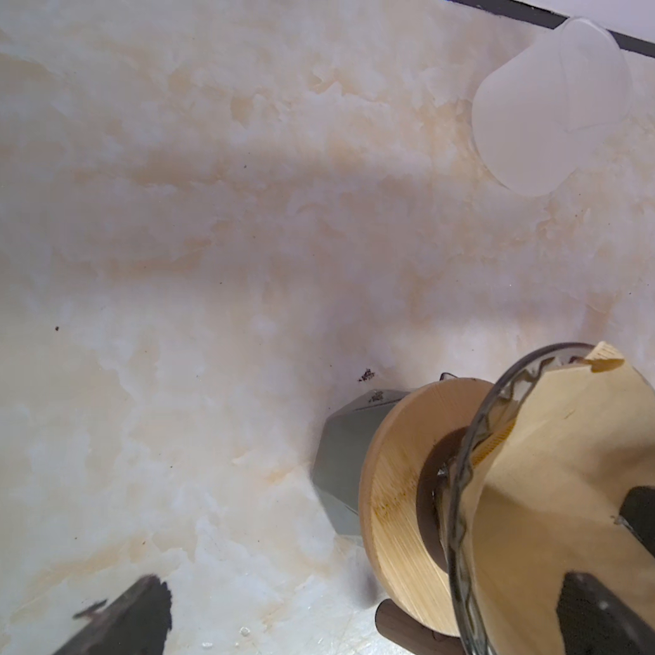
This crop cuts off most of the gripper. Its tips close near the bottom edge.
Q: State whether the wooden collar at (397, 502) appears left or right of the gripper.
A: right
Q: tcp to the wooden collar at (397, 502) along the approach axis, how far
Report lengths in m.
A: 0.065
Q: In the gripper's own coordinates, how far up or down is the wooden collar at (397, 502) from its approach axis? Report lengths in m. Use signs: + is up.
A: -0.034
